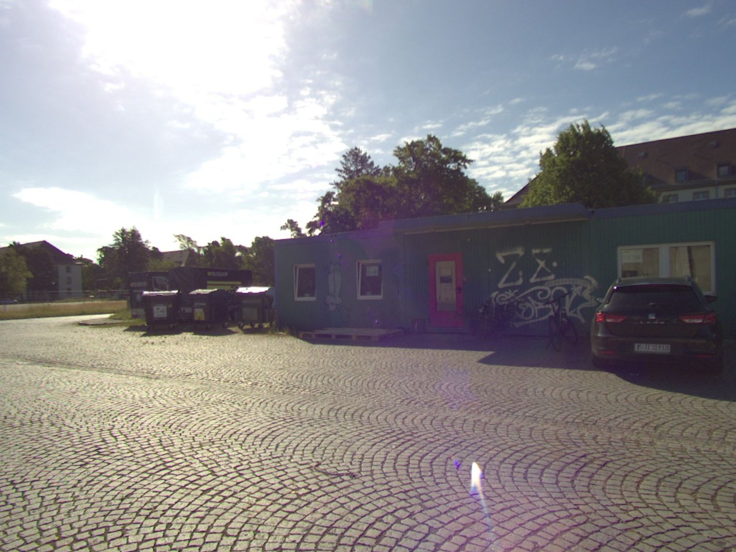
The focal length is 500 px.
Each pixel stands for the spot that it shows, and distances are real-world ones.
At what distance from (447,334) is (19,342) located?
1402 centimetres

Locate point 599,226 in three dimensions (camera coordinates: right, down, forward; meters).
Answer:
(5.44, -1.12, 12.04)

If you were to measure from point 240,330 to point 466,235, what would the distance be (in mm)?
8311

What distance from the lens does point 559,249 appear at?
490 inches

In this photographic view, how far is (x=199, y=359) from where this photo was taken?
11.0 meters

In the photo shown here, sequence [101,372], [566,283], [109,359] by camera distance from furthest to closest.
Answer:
[566,283] > [109,359] > [101,372]

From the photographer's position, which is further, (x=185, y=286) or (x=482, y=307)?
(x=185, y=286)

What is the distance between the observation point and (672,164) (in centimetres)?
6328

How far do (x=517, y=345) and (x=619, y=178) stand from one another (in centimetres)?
2882

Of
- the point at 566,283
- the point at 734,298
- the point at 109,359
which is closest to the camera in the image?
the point at 734,298

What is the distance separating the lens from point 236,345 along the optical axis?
1291 cm

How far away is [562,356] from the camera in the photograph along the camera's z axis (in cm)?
922

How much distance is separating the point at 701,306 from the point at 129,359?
11060 millimetres

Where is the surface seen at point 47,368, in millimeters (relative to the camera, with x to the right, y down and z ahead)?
(-6874, 1924, 10616)

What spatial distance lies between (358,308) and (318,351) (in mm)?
4234

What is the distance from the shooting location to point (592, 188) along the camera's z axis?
1392 inches

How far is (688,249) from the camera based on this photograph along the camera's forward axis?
459 inches

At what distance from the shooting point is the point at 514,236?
13.0 meters

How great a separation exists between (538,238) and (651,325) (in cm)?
578

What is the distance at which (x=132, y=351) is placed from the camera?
1264 centimetres

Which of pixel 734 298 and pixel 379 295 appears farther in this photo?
pixel 379 295

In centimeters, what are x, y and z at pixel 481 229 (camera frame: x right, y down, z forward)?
(301, -120, 1350)

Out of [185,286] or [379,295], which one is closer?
[379,295]
